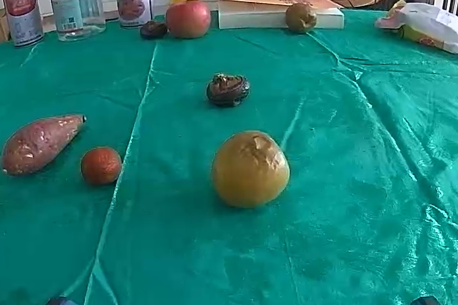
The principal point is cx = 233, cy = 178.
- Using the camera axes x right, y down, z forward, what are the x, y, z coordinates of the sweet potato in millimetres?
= (-169, -34, 279)
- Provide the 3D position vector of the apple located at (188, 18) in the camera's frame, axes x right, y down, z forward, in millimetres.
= (-75, -245, 509)
